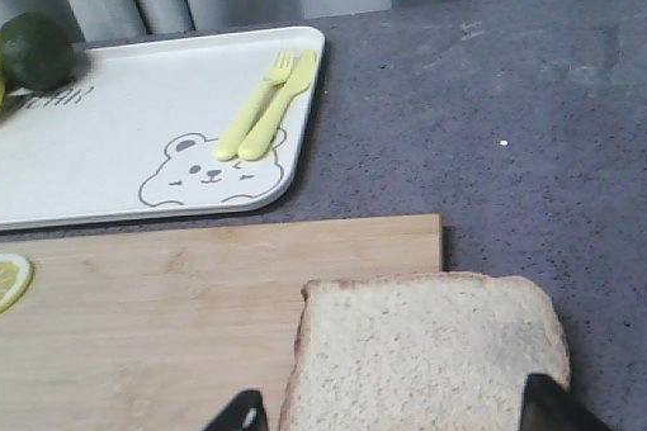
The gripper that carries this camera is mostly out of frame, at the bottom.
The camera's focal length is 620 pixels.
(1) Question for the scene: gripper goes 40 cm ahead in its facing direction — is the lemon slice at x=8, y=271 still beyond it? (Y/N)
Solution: N
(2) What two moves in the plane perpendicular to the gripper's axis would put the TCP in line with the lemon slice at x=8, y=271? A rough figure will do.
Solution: Go 10 in to the left and 3 in down.
